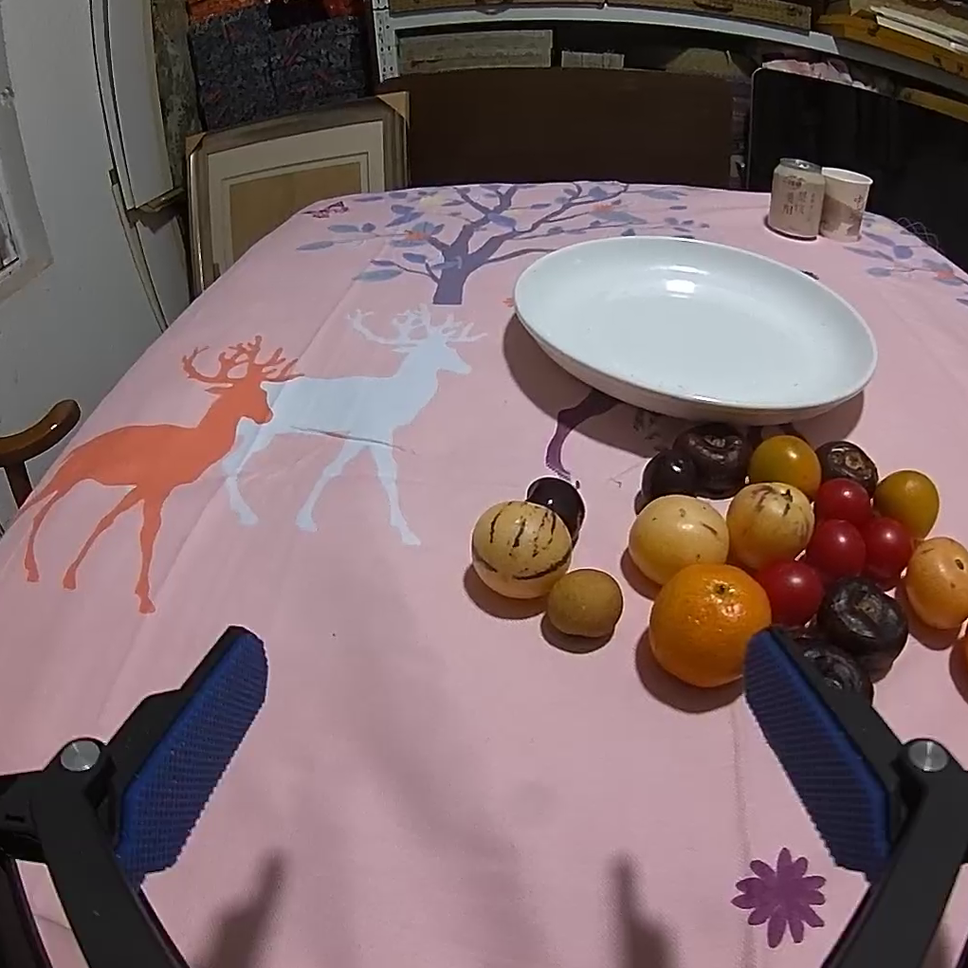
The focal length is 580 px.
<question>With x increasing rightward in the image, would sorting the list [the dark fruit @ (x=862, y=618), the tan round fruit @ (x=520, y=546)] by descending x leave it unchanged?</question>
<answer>Yes.</answer>
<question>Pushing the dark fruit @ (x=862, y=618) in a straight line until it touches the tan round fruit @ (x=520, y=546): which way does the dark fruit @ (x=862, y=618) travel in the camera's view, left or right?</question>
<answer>Left.</answer>
